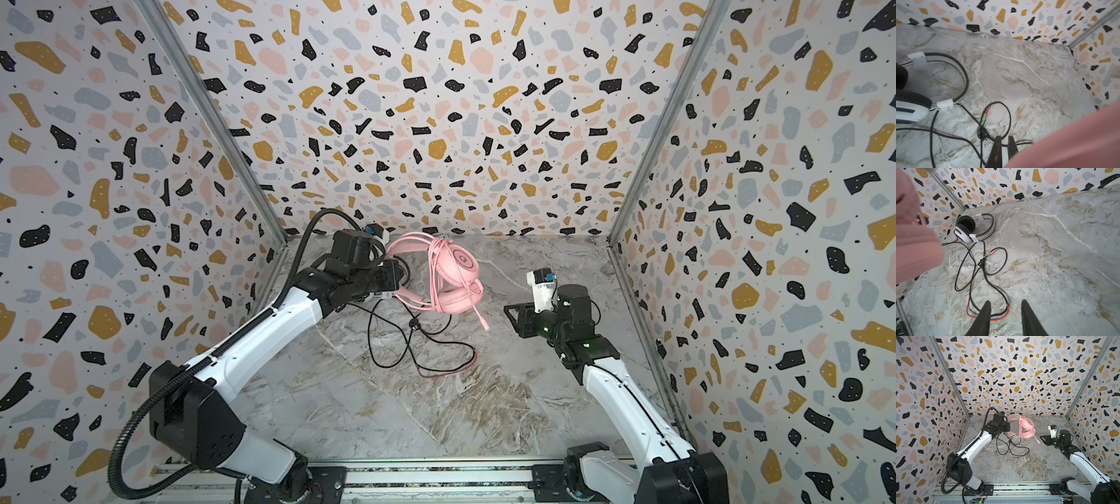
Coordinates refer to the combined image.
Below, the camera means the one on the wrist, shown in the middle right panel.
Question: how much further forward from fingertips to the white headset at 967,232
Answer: 385 mm

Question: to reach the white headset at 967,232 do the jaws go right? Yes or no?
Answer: no

